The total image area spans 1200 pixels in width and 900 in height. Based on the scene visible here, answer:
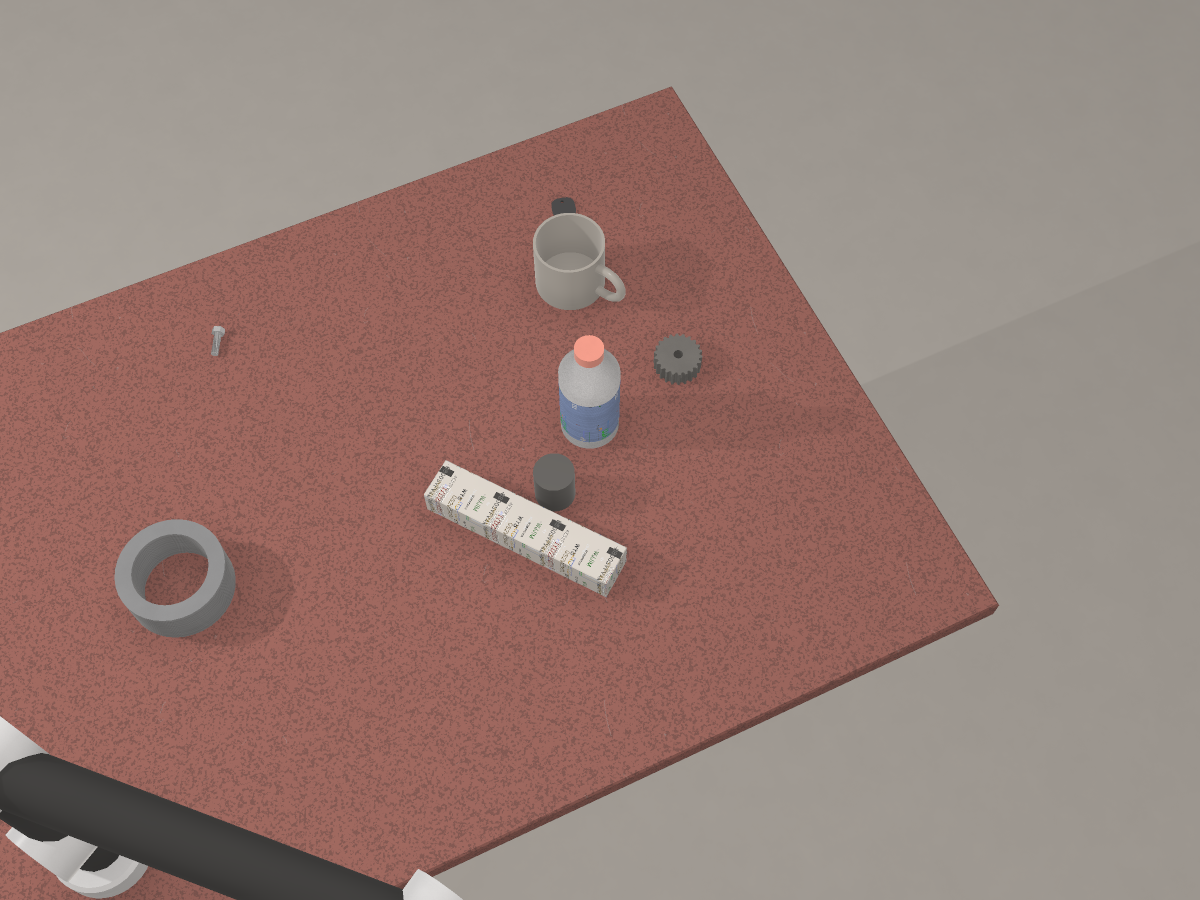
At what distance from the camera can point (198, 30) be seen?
2.681 m

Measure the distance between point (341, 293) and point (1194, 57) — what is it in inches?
71.56

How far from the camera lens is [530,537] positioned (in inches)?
56.99

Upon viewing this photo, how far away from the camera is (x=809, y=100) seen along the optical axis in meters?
2.607

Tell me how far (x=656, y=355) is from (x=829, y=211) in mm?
1036

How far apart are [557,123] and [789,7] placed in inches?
20.32

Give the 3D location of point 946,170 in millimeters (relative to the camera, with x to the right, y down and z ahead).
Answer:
(613, -494, 2535)

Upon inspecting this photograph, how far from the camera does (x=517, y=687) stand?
141.6 cm

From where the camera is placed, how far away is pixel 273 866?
3.617 feet

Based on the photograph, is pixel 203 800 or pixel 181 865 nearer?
pixel 181 865

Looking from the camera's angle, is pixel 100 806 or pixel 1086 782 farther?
pixel 1086 782

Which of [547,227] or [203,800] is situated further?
[547,227]

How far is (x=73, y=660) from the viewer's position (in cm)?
142.8

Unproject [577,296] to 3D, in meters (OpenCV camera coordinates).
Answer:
(-0.025, -0.170, 1.591)

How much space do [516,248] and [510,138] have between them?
972 mm

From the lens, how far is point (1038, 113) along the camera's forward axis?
2.594m

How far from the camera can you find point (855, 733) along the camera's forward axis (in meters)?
2.077
